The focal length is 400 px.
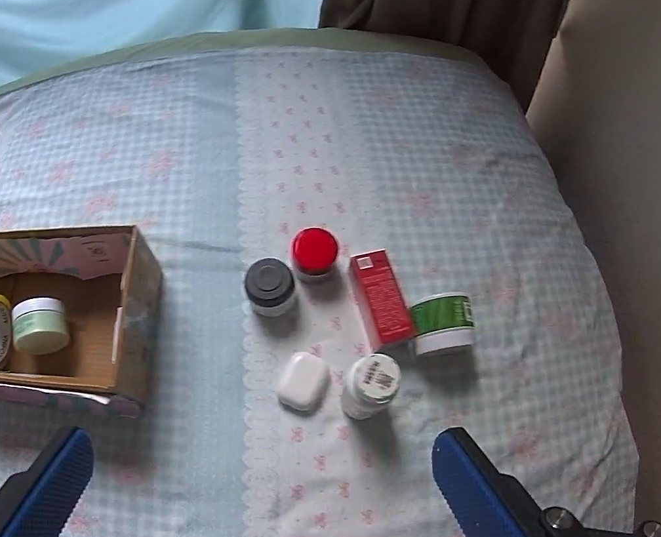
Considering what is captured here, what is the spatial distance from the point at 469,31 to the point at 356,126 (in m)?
0.432

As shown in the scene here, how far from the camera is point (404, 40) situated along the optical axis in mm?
673

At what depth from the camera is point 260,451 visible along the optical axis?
35.6 cm

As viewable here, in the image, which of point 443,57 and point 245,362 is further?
point 443,57

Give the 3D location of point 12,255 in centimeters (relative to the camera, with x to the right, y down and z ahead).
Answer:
(-36.9, -2.7, 36.9)

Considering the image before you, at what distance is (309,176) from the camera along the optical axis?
0.504 meters

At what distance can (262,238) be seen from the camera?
459 millimetres

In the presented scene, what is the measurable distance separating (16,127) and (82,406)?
1.825 feet

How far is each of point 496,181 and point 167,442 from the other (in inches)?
20.75

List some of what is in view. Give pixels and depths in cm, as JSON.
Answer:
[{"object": "cardboard box", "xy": [136, 290], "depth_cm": 34.4}, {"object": "bed", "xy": [194, 165], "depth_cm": 50.2}, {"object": "white bottle", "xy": [371, 385], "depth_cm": 30.3}]

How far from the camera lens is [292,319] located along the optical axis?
0.423 meters

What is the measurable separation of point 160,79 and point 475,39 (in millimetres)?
630

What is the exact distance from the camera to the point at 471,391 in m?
0.400

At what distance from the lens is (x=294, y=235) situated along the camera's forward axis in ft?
1.526

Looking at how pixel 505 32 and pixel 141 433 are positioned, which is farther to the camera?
pixel 505 32

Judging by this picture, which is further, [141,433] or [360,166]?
[360,166]

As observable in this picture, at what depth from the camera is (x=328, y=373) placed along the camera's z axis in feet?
1.288

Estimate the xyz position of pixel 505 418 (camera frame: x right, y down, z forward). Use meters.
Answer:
(0.195, 0.153, 0.387)
